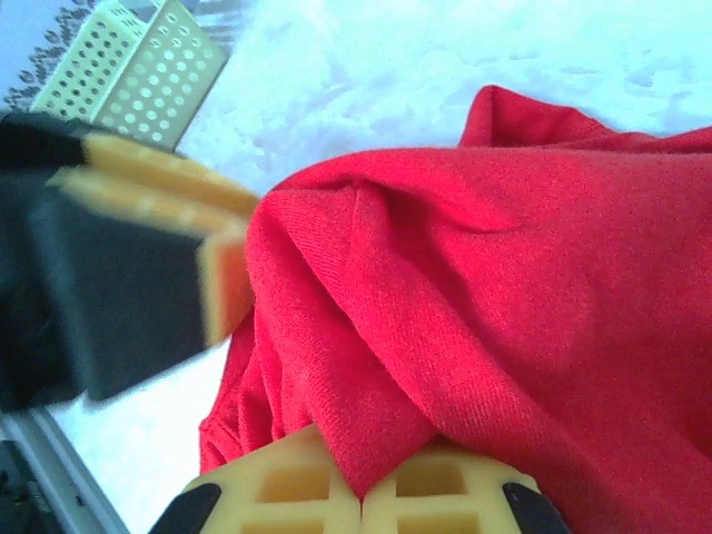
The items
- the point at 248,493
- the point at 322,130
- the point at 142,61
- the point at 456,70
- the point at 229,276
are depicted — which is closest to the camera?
the point at 248,493

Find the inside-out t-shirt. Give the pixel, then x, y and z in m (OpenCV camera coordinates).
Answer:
(501, 279), at (0.030, 0.002, 0.090)

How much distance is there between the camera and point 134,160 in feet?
0.482

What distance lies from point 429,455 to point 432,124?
0.258 m

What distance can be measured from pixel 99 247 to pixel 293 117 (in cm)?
30.7

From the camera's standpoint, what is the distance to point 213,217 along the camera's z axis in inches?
5.04

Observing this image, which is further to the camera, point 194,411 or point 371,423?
point 194,411

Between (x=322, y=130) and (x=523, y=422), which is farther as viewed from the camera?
(x=322, y=130)

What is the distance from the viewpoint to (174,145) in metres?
0.465

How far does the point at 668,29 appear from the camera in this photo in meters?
0.231

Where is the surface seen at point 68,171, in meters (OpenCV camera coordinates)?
(-0.093, -0.032, 0.140)

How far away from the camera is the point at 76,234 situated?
0.309 feet

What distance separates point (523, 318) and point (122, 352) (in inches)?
3.87

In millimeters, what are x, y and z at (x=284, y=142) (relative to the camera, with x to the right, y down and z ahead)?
(-61, -109, 371)

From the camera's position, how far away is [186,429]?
0.307 metres

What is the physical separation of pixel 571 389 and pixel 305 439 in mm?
56

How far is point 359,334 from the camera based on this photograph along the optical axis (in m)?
0.082

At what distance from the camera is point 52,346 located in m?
0.112
